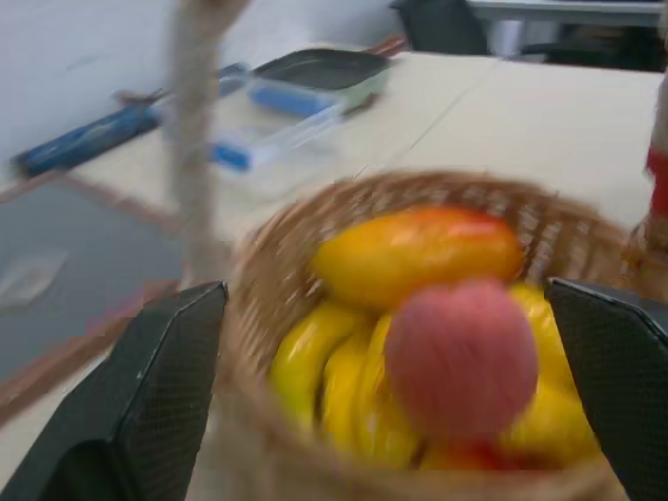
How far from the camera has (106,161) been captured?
1.915 ft

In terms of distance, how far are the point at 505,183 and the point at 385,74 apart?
0.44m

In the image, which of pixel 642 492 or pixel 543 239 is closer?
pixel 642 492

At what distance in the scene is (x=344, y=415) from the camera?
0.22 m

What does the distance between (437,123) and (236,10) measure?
47.8 centimetres

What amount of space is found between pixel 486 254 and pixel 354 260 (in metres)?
0.07

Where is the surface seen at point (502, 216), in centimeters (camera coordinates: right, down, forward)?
(9.5, -1.9, 26.6)

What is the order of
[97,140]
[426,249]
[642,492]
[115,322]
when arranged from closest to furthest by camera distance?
[642,492]
[426,249]
[115,322]
[97,140]

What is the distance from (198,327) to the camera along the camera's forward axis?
0.08 metres

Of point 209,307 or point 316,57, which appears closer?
point 209,307

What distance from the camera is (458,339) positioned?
0.548 feet

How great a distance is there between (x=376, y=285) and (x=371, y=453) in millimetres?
86

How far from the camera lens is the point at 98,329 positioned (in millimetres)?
322

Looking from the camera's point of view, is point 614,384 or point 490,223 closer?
point 614,384

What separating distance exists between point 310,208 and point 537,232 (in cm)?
12.7

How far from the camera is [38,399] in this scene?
0.926 feet

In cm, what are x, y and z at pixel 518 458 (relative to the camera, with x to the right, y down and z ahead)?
(7.6, 8.6, 19.0)

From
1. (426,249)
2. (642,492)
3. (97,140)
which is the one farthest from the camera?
(97,140)

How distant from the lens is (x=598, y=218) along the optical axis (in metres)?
0.23

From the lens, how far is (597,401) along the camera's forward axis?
82 millimetres

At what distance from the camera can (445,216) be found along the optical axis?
0.869 feet

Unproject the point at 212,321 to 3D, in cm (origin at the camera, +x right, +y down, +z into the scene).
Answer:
(-2.4, 1.4, 9.3)

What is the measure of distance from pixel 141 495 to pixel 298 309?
0.22 metres
